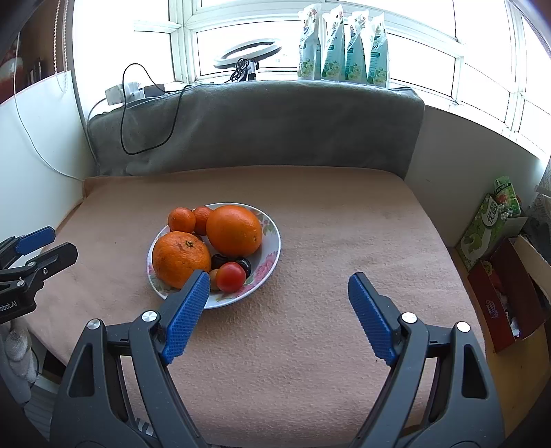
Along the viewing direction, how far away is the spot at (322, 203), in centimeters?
Its depth is about 35.8 centimeters.
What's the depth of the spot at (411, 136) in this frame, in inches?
I'd say 13.9 inches.
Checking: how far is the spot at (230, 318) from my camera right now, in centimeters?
Roughly 21.0 centimeters from the viewpoint.
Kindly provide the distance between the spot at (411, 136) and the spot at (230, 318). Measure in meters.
Roughly 0.452 meters.
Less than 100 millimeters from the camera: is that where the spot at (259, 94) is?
no
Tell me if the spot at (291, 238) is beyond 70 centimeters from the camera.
no
